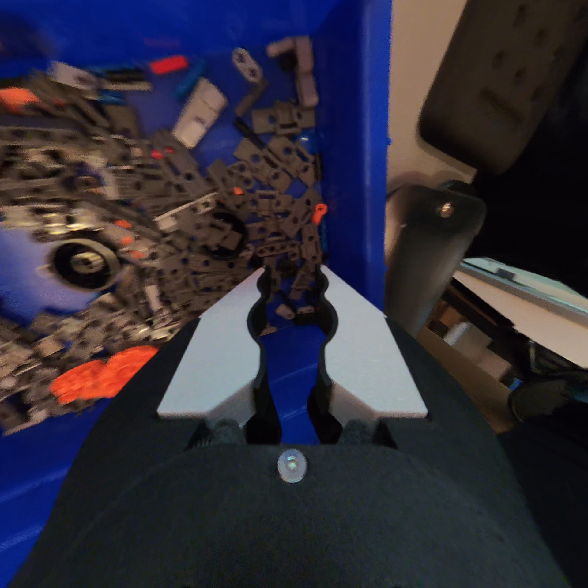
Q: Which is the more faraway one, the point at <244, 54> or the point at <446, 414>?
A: point at <244, 54>
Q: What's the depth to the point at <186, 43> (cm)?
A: 11.2
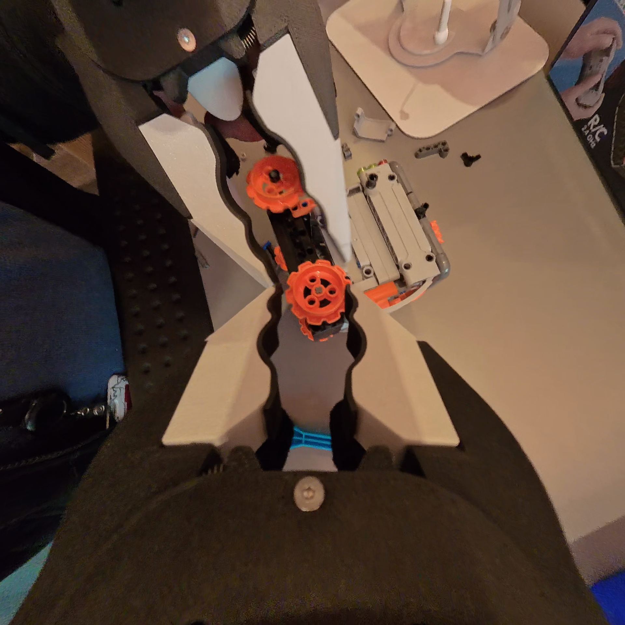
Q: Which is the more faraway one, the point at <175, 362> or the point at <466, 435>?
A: point at <175, 362>
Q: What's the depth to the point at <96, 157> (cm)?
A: 35.6
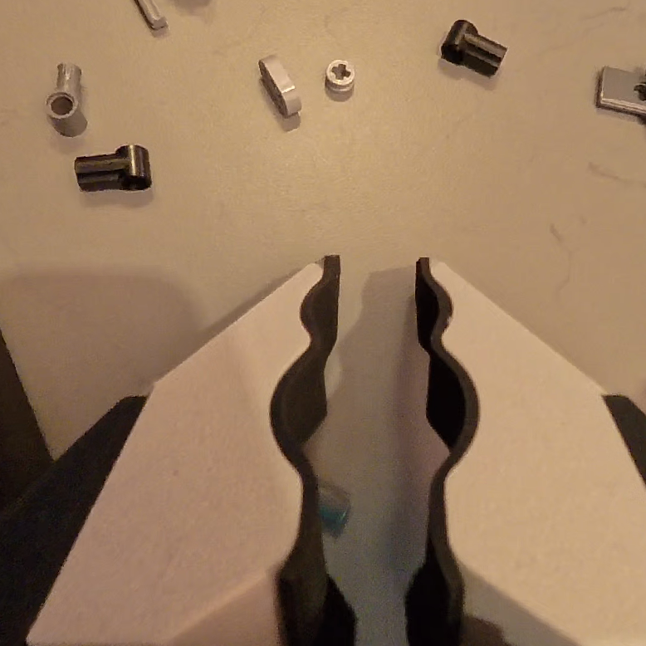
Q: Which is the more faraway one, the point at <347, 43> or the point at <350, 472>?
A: point at <347, 43>
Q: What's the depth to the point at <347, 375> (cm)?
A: 15.3
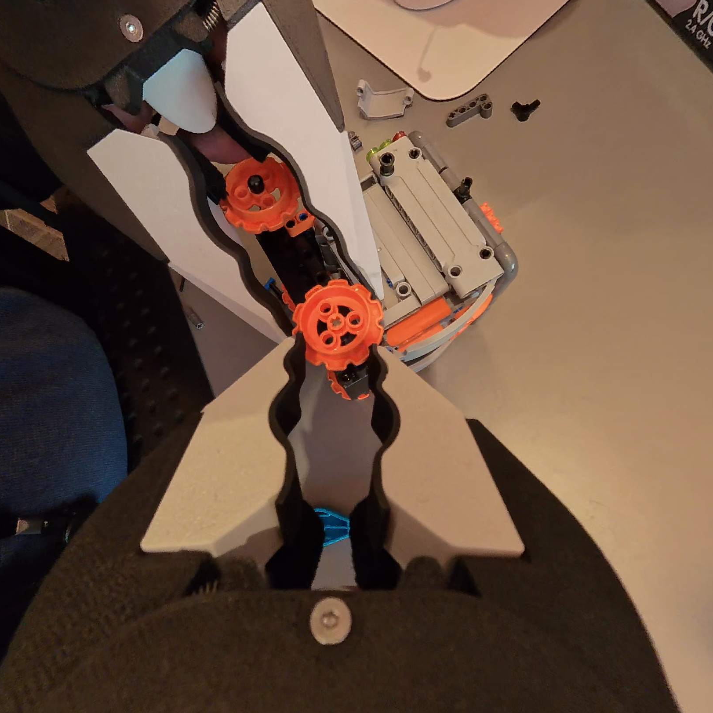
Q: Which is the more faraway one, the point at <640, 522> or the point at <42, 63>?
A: point at <640, 522>
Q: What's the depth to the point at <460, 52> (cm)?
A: 31.0
